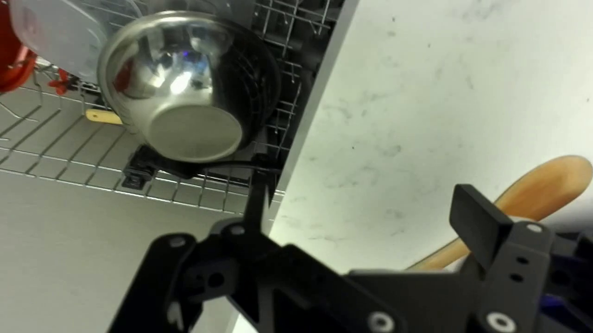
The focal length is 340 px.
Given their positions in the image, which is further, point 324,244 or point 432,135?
point 324,244

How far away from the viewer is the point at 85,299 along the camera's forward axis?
0.52 metres

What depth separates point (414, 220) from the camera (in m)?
0.32

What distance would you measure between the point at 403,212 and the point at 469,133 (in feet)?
0.29

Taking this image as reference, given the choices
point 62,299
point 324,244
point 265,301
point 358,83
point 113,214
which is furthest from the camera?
point 113,214

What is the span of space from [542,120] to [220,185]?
19.46 inches

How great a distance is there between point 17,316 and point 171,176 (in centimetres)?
28.2

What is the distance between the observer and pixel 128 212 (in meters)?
0.61

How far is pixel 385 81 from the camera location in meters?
0.24

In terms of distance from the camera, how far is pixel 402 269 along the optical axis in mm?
355

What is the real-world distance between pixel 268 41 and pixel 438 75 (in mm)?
392

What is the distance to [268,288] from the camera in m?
0.09

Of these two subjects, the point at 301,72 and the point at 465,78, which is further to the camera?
the point at 301,72

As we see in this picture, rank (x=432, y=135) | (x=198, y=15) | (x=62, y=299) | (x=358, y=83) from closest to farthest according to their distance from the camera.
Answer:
(x=358, y=83) → (x=432, y=135) → (x=198, y=15) → (x=62, y=299)

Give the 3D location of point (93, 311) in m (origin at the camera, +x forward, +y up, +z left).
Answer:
(0.516, -0.219, 0.311)

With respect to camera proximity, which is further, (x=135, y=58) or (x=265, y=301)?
(x=135, y=58)

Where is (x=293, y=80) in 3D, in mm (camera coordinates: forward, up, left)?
(628, 160, 9)

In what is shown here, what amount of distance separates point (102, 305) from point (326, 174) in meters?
0.46

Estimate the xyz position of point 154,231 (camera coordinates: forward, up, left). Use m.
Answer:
(0.613, -0.115, 0.260)

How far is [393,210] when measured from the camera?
0.31m

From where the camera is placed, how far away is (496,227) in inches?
4.96

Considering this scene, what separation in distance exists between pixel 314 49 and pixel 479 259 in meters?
0.49

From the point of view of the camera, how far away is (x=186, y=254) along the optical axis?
4.00 inches
